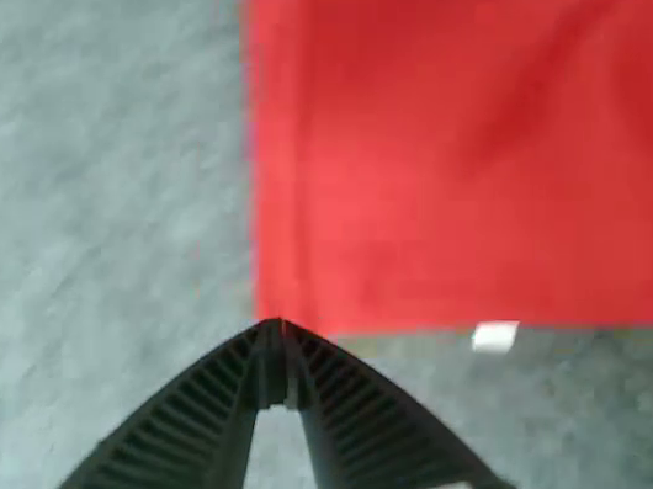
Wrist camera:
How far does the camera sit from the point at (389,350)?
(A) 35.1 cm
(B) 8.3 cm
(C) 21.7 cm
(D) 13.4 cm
(C) 21.7 cm
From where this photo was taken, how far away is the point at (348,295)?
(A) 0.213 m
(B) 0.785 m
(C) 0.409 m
(A) 0.213 m
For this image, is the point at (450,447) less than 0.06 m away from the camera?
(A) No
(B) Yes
(A) No
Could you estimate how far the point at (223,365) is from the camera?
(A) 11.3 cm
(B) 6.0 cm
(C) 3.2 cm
(A) 11.3 cm
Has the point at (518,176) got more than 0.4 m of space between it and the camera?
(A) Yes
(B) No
(B) No
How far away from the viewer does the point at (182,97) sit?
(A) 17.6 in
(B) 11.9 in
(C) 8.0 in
(C) 8.0 in
